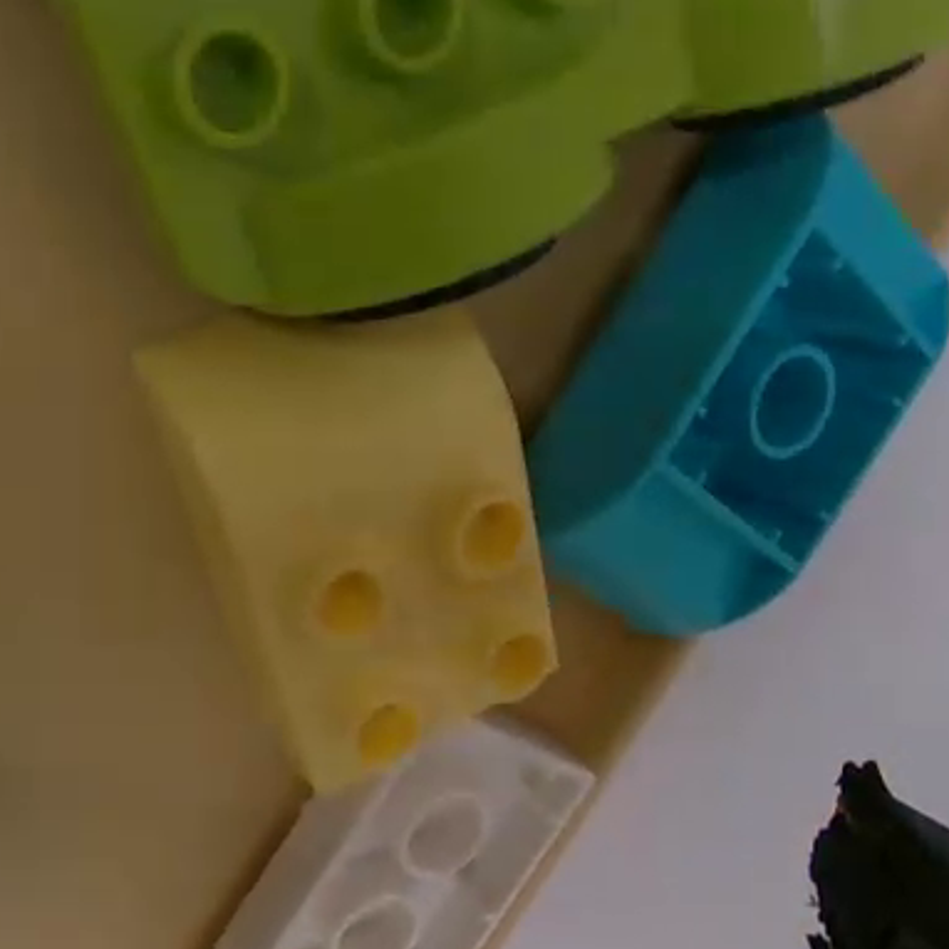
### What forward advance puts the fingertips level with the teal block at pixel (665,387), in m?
0.030 metres.

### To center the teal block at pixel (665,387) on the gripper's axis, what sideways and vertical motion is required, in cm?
It's 3.5 centimetres right and 3.7 centimetres up.

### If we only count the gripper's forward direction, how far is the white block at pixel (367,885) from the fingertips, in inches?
0.7 inches ahead.

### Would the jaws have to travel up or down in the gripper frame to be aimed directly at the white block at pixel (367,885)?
It's down.

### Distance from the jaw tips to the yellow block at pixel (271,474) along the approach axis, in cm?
1.3 centimetres or so.

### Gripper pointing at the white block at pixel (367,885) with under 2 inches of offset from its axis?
Yes

